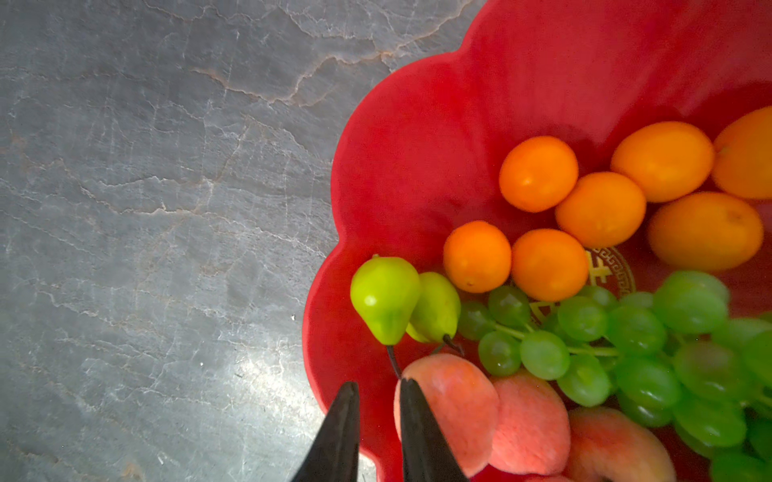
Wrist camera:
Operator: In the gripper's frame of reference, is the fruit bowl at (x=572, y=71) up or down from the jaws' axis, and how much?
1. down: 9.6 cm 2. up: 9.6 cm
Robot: 2. up: 9.6 cm
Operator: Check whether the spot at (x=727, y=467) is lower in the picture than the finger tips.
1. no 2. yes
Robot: 2. yes
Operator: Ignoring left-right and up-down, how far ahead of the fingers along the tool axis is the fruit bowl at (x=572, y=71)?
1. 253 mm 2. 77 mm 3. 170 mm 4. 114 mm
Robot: 2. 77 mm
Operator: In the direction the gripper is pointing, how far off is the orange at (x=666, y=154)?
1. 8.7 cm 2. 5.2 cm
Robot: 2. 5.2 cm
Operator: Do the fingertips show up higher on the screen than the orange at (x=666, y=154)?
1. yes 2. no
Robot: 2. no
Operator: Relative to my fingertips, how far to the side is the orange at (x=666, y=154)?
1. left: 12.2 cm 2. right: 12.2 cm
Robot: 2. right: 12.2 cm
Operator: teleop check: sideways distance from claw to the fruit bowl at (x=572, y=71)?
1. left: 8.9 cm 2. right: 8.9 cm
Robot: 2. right: 8.9 cm
